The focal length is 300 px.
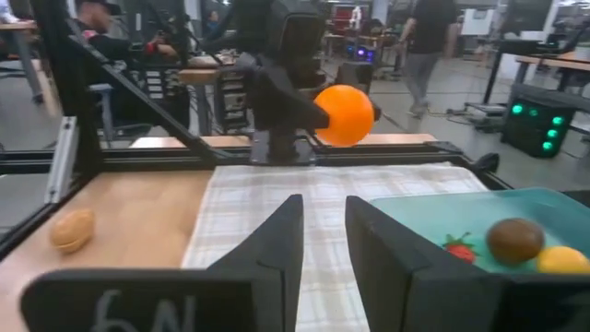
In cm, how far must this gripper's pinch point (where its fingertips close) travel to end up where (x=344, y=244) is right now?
29.3

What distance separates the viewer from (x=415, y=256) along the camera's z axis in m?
0.063

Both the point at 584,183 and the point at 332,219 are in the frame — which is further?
the point at 584,183

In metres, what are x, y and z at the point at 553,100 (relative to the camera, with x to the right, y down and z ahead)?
(2.471, -0.607, 2.801)

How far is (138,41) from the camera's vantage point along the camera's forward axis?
6.075ft

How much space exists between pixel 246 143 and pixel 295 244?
630 millimetres

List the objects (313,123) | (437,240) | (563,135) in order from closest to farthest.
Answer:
(313,123), (437,240), (563,135)

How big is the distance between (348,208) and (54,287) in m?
0.078

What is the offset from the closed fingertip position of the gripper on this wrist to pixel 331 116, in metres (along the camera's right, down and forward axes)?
(0.021, -0.058, 0.143)

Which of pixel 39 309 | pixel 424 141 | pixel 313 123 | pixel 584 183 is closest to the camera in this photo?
pixel 39 309

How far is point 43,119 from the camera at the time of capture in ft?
9.678

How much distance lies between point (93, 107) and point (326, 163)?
0.439m

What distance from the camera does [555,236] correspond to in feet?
1.268

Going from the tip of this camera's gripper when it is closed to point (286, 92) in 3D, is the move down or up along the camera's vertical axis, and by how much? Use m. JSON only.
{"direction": "up", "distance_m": 0.083}

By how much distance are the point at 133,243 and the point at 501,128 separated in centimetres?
389.9

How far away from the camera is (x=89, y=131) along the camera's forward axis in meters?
0.531

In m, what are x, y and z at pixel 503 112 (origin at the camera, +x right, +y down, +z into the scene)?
(2.567, -0.634, 3.603)

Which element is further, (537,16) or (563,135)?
(537,16)

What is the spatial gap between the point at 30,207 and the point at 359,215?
0.590 m

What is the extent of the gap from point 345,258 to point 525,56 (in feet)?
13.006

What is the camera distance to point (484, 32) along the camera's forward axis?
445.8cm

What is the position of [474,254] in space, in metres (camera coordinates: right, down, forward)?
(0.204, 0.101, 0.333)

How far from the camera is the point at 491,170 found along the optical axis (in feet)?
1.859

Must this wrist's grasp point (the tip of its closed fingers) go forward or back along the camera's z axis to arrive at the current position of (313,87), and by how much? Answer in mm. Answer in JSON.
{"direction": "forward", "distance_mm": 218}

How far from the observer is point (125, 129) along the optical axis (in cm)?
220.4

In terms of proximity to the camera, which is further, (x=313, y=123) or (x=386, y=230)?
(x=313, y=123)

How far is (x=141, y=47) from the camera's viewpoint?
5.892ft
